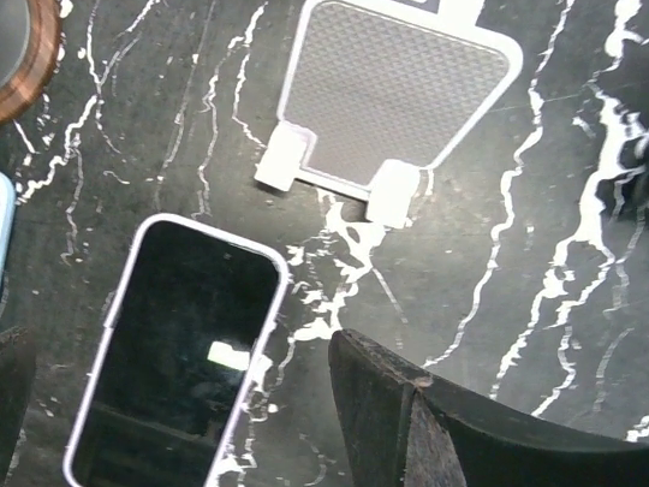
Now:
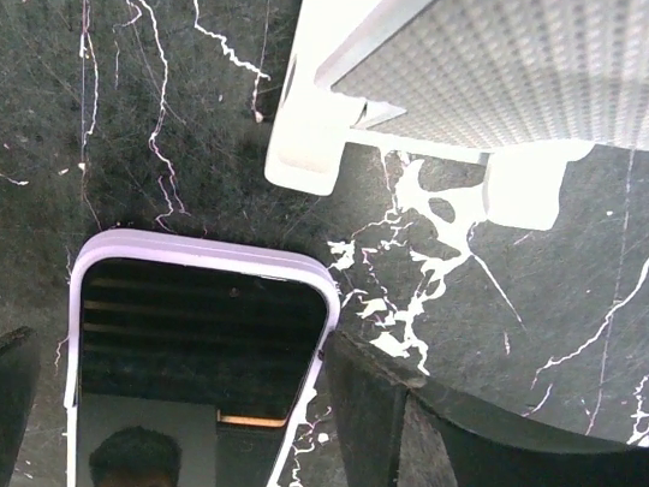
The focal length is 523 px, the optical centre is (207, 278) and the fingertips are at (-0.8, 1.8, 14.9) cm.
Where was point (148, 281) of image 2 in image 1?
[179, 242]
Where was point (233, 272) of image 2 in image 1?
[229, 242]
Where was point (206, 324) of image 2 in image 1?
[206, 278]
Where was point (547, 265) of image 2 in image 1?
[417, 281]
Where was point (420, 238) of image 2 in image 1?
[340, 251]
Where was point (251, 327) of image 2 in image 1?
[234, 284]
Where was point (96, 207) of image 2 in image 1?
[161, 203]
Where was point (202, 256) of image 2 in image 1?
[213, 231]
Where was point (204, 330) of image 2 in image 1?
[205, 282]
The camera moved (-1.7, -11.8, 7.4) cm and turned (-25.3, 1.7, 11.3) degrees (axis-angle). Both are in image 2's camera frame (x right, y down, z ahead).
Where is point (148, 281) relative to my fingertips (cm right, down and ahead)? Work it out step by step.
Same point in image 1: (179, 242)
Lens distortion: small
Without the rotation = (179, 242) rotated by (25.3, -1.7, -11.3) degrees = (126, -4)
Parallax in y = -4 − 281 = -285 px
Pixels from centre = -4 − 278 = -282 px
Depth = (focal length × move down − pixels from centre × move ahead) ÷ parallax = (523 × (-11.8) − (-282) × 7.4) ÷ (-285) = (-6171.4 − (-2086.8)) ÷ (-285) = -4084.6 ÷ (-285) = 14.3 cm
Right of the camera = (x − centre x) × depth ÷ focal length = (148 − 207) × 14.3 ÷ 523 = -1.6 cm
Down from the camera = (y − centre y) × depth ÷ focal length = (281 − 278) × 14.3 ÷ 523 = 0.1 cm
From the fingertips = (right, down, depth) − fingertips = (-1.6, 0.1, 14.3) − (-0.8, 1.8, 14.9) = (-0.8, -1.7, -0.6) cm
Between the fingers? maybe
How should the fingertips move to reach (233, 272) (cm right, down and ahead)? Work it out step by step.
Same point in image 1: (229, 242)
Lens distortion: small
Without the rotation = (229, 242) rotated by (25.3, -1.7, -11.3) degrees = (182, -16)
Parallax in y = -16 − 272 = -288 px
Pixels from centre = -16 − 278 = -294 px
Depth = (focal length × move down − pixels from centre × move ahead) ÷ parallax = (523 × (-11.8) − (-294) × 7.4) ÷ (-288) = (-6171.4 − (-2175.6)) ÷ (-288) = -3995.8 ÷ (-288) = 13.9 cm
Right of the camera = (x − centre x) × depth ÷ focal length = (233 − 207) × 13.9 ÷ 523 = 0.7 cm
Down from the camera = (y − centre y) × depth ÷ focal length = (272 − 278) × 13.9 ÷ 523 = -0.2 cm
From the fingertips = (right, down, depth) − fingertips = (0.7, -0.2, 13.9) − (-0.8, 1.8, 14.9) = (1.5, -2.0, -1.0) cm
Between the fingers? no
